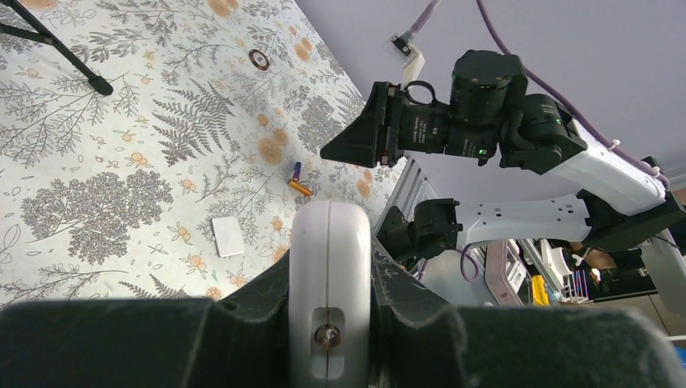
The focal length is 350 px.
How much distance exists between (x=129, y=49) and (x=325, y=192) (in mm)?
339

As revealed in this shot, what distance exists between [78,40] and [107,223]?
215 mm

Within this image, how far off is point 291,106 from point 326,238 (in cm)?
57.8

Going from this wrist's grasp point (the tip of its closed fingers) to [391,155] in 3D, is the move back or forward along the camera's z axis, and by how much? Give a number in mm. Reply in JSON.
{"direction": "forward", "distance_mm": 269}

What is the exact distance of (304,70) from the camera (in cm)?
69.0

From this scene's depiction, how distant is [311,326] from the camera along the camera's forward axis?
0.07m

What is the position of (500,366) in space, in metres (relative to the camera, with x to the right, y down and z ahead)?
(0.014, 0.015, 0.031)

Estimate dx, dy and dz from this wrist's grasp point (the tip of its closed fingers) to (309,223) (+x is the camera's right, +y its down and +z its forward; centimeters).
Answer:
(-0.5, -1.3, -7.4)

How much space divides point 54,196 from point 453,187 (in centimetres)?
80.9

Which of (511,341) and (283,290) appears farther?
(283,290)

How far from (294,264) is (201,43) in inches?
21.42

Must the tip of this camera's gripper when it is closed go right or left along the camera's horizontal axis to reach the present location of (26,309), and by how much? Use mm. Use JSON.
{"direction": "left", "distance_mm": 29}

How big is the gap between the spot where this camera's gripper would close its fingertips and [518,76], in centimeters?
28.1

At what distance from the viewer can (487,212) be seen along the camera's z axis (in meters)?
0.56

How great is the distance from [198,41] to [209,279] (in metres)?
0.35

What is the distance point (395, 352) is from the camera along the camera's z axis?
0.211 ft

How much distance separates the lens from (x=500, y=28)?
678 mm

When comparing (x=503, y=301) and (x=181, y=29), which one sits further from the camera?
(x=503, y=301)

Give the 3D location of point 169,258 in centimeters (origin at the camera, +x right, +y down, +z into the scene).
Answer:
(-18.7, 6.5, 36.9)

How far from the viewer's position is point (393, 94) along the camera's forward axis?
39.7 cm

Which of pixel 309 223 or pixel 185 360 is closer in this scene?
pixel 185 360

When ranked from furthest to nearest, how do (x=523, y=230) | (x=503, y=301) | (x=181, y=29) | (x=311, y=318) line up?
(x=503, y=301) > (x=523, y=230) > (x=181, y=29) > (x=311, y=318)

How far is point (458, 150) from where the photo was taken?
0.40 meters

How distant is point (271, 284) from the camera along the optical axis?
0.09 meters

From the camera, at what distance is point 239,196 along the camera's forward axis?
46.4cm

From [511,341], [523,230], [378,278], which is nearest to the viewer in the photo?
[511,341]

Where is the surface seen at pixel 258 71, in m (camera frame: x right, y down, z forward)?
(-0.146, -0.214, 0.587)
